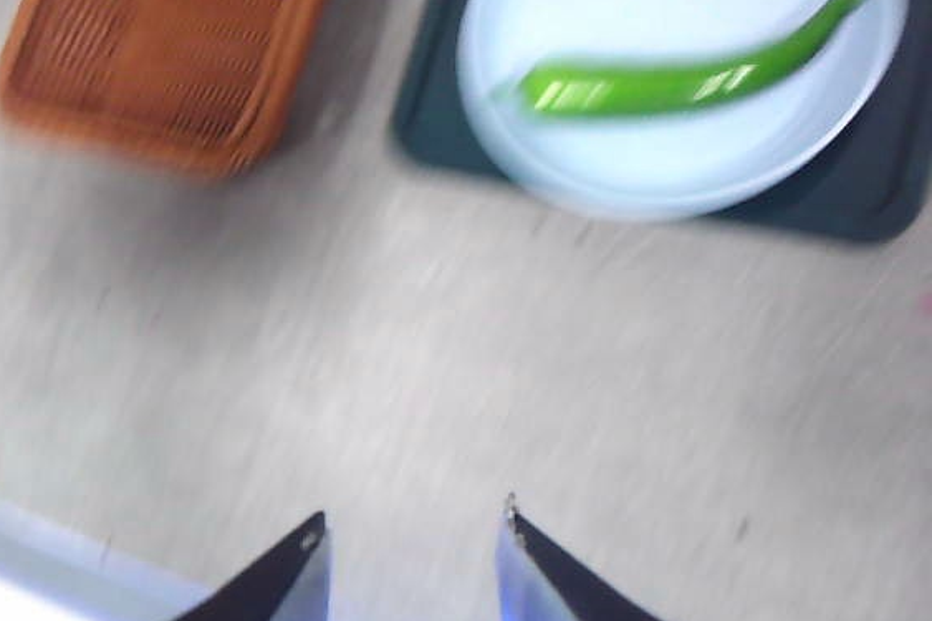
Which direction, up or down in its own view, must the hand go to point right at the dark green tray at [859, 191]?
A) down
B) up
B
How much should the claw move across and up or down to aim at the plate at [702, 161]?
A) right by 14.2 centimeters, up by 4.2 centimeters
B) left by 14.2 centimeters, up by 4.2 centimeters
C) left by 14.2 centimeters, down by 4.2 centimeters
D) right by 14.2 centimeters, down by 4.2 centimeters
A
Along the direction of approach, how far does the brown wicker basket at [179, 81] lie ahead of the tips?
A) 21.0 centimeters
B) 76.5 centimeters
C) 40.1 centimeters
C
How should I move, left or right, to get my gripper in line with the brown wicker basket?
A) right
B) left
B
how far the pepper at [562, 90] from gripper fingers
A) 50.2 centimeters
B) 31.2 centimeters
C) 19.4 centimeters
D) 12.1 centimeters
B
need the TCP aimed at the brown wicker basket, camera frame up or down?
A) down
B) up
B
